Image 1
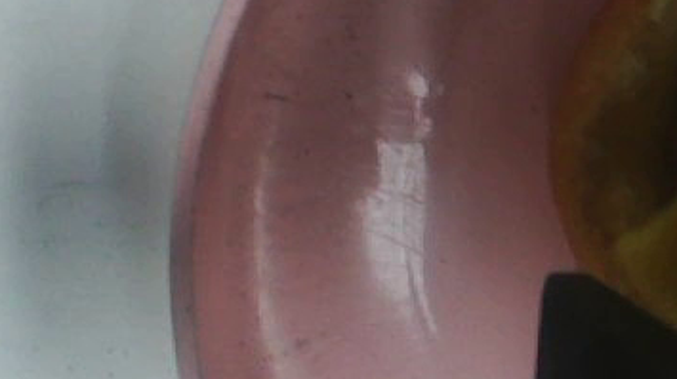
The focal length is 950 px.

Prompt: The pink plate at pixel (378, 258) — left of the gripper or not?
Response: No

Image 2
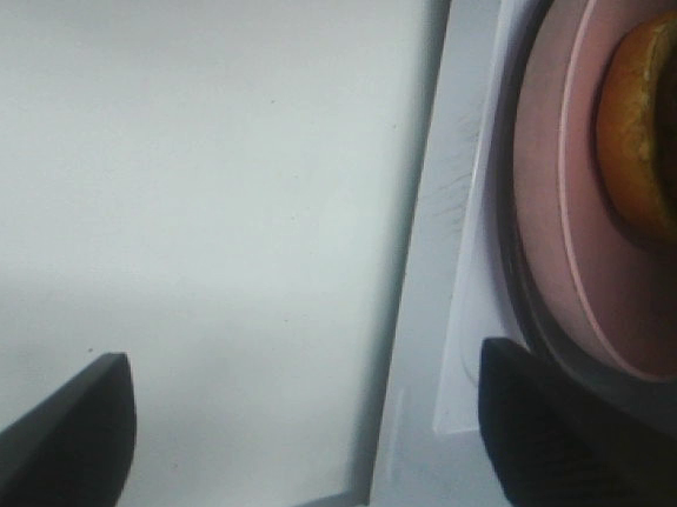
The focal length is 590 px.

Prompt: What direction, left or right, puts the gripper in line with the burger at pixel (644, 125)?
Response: Right

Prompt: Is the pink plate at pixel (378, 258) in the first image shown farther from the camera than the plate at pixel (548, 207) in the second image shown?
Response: No

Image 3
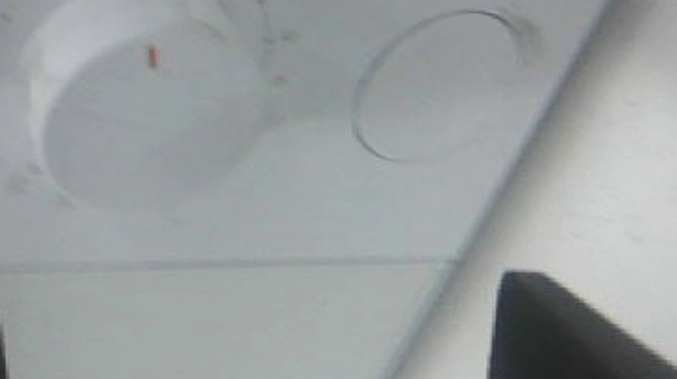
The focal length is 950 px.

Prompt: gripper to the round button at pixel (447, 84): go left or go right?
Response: Right

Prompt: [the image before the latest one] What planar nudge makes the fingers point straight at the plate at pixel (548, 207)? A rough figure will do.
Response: Right: 4in, up: 0in

